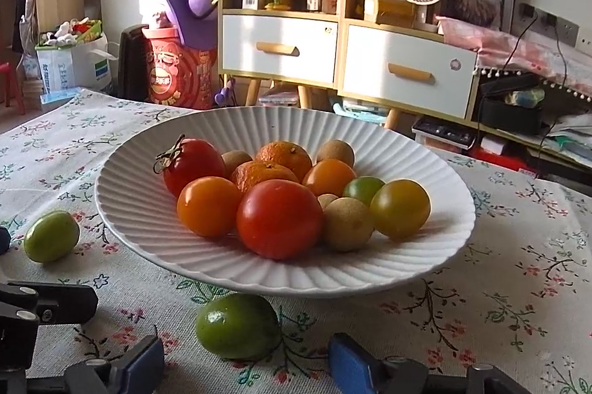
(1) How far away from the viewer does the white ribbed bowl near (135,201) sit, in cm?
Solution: 19.5 cm
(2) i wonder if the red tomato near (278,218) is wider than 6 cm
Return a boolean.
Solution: false
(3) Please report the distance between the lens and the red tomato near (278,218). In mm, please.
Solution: 165 mm
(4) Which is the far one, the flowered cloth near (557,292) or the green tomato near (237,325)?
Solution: the flowered cloth
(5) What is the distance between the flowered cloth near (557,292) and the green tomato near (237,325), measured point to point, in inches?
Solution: 7.7 in
